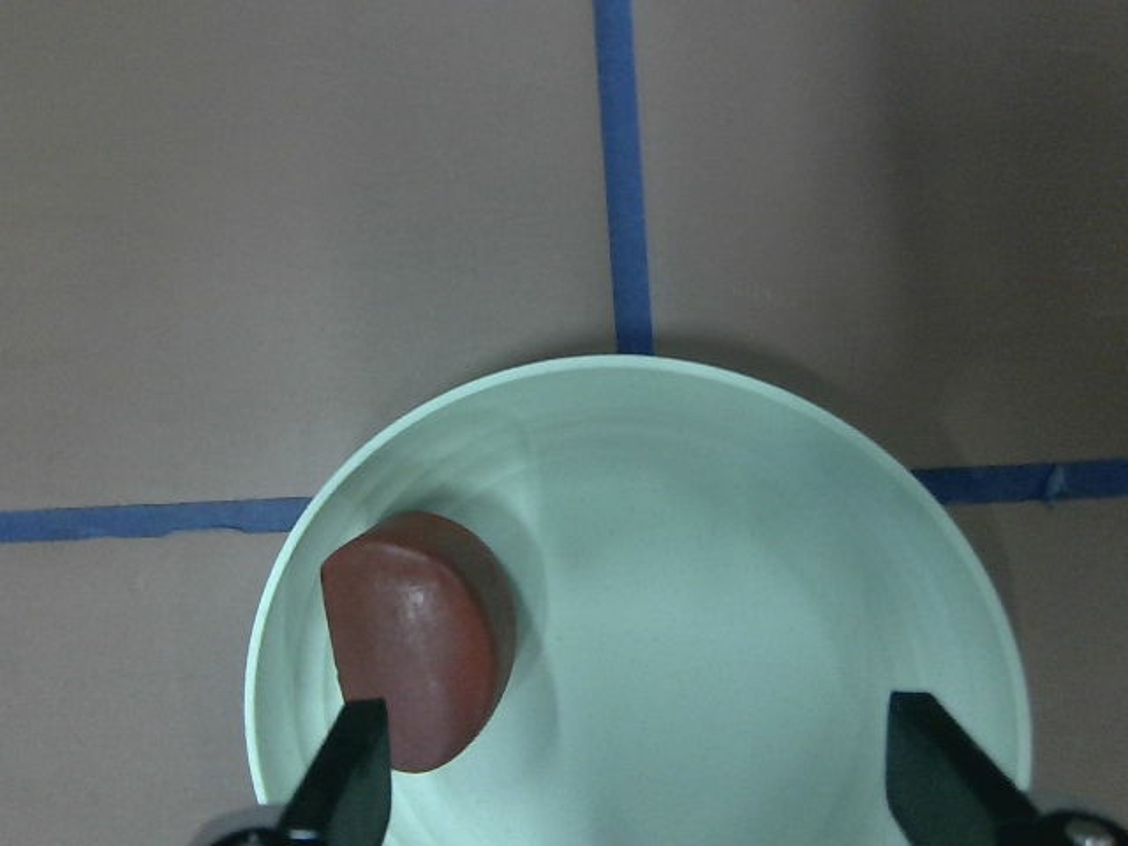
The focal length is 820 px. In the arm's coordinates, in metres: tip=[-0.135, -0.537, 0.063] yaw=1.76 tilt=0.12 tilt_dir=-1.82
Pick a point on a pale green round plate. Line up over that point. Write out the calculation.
Pale green round plate: pixel (734, 573)
Spot straight below the gripper: (641, 618)
Gap right in the picture ≈ 0.026 m
Gap up in the picture ≈ 0.012 m
Picture right, in the arm's axes = (cos(yaw), sin(yaw)) = (cos(1.76), sin(1.76)) = (-0.188, 0.982)
Picture up, in the arm's axes = (-sin(yaw), cos(yaw)) = (-0.982, -0.188)
Move = gap right · picture right + gap up · picture up = 0.026 · (-0.188, 0.982) + 0.012 · (-0.982, -0.188) = (-0.017, 0.023) m
Target = tip + move = (-0.135, -0.537) + (-0.017, 0.023) = (-0.152, -0.514) m
Length of the move = √((-0.017)² + 0.023²) = 0.029 m
Lined up already (within 0.02 m)? 0.029 ≥ 0.02, so no
